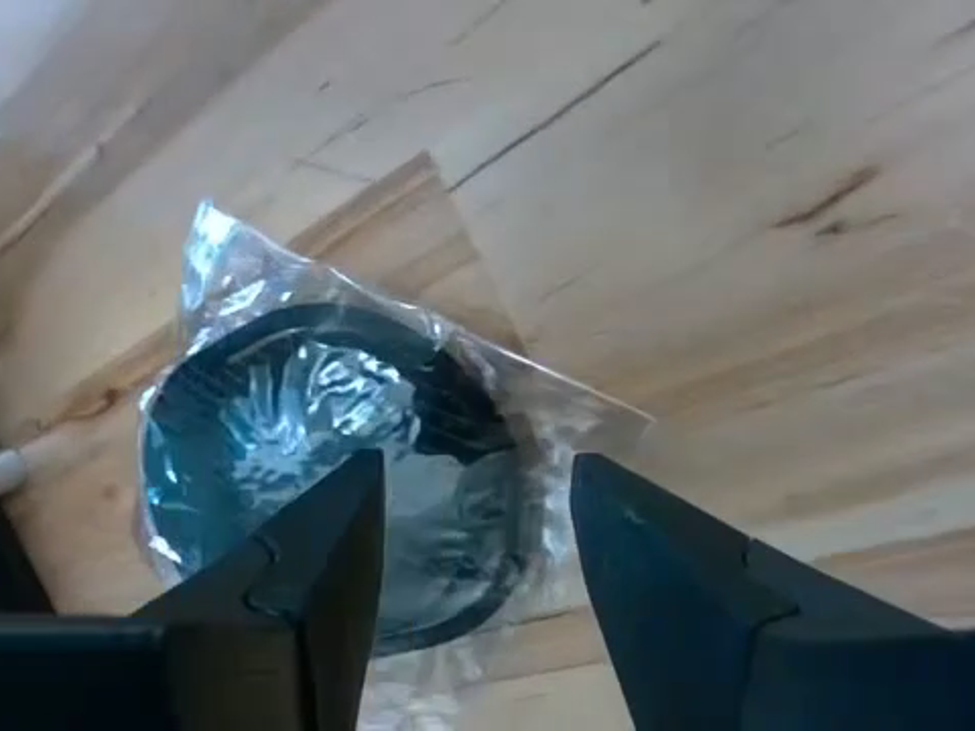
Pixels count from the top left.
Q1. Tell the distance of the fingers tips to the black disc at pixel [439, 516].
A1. 17 millimetres

